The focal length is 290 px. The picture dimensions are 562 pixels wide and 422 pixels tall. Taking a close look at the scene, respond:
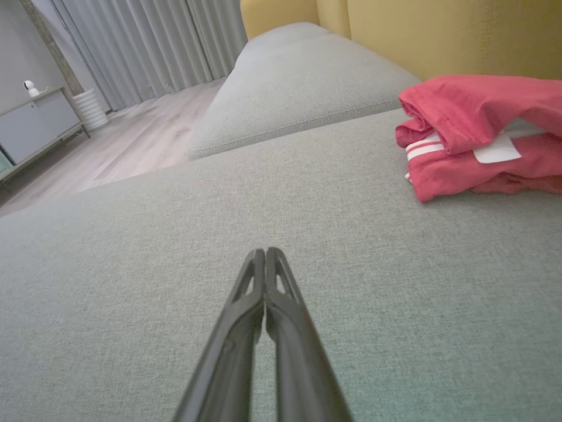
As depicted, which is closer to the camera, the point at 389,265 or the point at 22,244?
the point at 389,265

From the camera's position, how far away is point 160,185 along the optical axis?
15.52 inches

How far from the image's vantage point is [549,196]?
221 millimetres

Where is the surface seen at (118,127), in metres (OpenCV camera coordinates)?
(-1.607, -0.827, 2.804)

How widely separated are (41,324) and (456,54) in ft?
2.363

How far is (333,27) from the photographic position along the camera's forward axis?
166.6cm

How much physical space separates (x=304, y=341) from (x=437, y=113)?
246 millimetres

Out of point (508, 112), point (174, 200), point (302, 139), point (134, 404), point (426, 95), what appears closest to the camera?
point (134, 404)

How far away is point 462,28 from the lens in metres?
0.519

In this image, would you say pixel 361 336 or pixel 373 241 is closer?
pixel 361 336

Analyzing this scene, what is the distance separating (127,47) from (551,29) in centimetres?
397.3

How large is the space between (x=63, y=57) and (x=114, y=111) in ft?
3.083

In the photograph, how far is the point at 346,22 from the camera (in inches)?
57.92

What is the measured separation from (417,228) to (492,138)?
0.274 feet

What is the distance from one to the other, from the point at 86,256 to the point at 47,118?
9.104 ft

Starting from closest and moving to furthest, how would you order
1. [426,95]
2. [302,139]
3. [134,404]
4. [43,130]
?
1. [134,404]
2. [426,95]
3. [302,139]
4. [43,130]

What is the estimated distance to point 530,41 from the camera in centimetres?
47.2

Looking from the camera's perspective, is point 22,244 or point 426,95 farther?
point 22,244

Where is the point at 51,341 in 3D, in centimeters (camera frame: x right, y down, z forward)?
(-18.9, 10.7, 21.3)

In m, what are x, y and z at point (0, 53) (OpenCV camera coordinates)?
(-2.394, -1.356, 2.305)

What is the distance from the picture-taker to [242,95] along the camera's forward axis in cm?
77.5

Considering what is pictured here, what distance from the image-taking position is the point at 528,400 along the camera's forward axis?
0.131m

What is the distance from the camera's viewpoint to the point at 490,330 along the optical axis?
0.157 meters
